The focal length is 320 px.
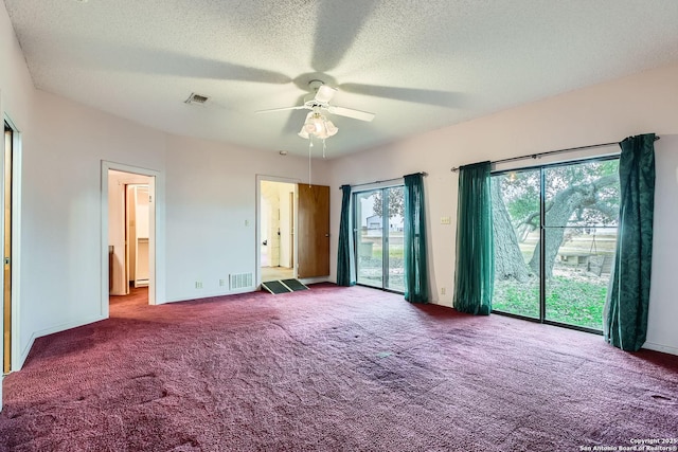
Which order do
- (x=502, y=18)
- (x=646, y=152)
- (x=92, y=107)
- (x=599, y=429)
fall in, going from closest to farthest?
1. (x=599, y=429)
2. (x=502, y=18)
3. (x=646, y=152)
4. (x=92, y=107)

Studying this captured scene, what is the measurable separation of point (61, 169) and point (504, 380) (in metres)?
5.00

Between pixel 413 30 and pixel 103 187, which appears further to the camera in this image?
pixel 103 187

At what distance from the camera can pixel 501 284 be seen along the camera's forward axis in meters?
4.29

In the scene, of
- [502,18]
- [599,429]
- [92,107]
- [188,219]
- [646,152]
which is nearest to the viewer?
[599,429]

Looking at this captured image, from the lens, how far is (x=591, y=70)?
3000mm

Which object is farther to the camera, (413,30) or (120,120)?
(120,120)

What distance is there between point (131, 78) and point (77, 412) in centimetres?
292

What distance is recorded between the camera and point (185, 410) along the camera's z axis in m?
2.05

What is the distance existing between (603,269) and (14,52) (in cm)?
583

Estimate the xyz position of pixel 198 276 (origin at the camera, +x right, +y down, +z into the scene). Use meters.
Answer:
(-2.34, 0.85, 5.25)

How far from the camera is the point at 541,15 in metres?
2.22

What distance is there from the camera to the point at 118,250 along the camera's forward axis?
5473 millimetres

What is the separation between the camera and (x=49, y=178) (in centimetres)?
352

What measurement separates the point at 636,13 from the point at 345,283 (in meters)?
5.31

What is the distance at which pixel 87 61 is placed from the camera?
2.84m

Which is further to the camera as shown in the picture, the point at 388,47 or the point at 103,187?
the point at 103,187

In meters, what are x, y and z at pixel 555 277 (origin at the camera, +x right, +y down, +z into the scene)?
(2.61, 0.62, 3.80)

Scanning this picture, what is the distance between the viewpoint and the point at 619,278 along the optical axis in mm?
3092

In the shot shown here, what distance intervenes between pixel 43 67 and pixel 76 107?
3.13 ft

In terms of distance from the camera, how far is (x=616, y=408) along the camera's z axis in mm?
2072

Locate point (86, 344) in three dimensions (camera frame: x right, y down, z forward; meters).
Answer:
(-2.56, 1.20, 3.20)

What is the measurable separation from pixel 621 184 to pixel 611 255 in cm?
79
